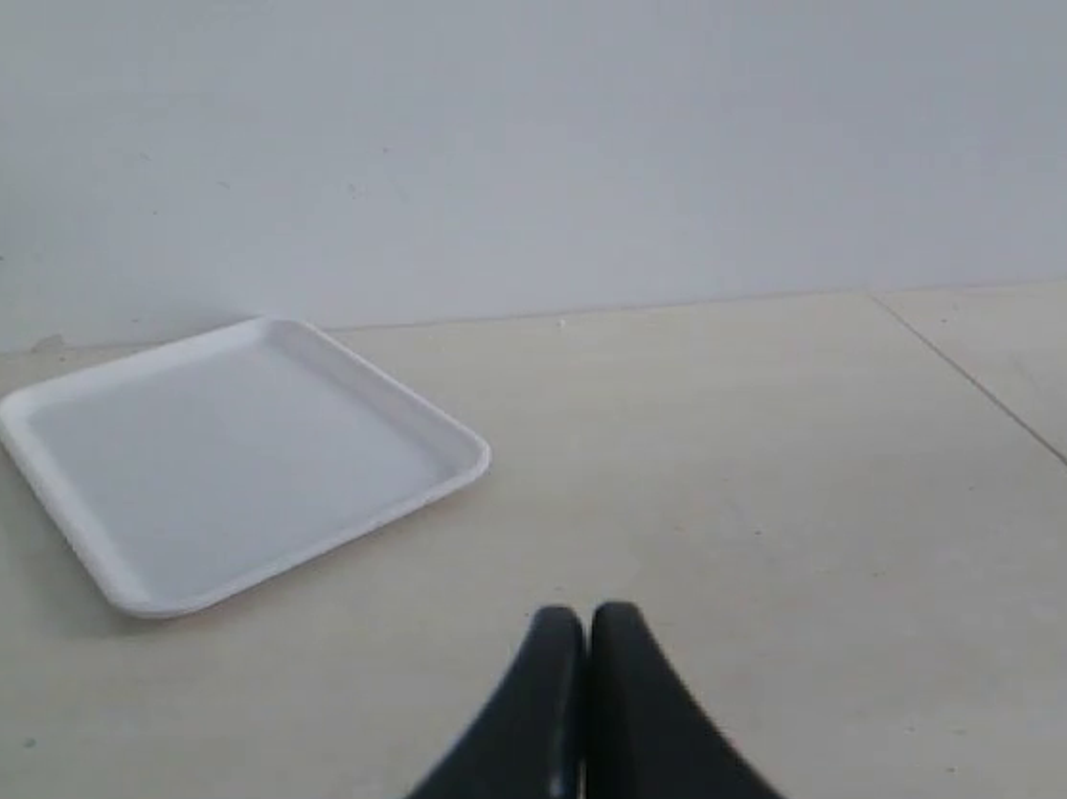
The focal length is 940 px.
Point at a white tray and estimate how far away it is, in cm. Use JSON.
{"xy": [200, 464], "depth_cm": 51.6}
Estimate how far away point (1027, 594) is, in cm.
43.3
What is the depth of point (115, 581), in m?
0.423
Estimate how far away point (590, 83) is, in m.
0.613
